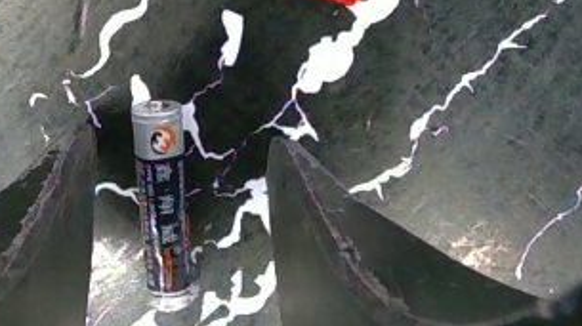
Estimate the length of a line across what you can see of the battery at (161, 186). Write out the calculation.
Actual size ≈ 4.3 cm
Endpoints: (154, 100), (173, 307)
Size in the image = √((173 - 154)² + (307 - 100)²) = 208 px
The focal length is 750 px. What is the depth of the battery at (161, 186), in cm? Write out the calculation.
Distance = focal length · actual size / size in the image = 750 · 4.3 / 208 = 15.5 cm
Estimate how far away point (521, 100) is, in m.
0.149
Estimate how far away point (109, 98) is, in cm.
15.1
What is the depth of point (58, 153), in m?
0.133
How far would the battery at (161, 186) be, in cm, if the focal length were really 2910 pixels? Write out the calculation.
Distance = focal length · actual size / size in the image = 2910 · 4.3 / 208 = 60.2 cm
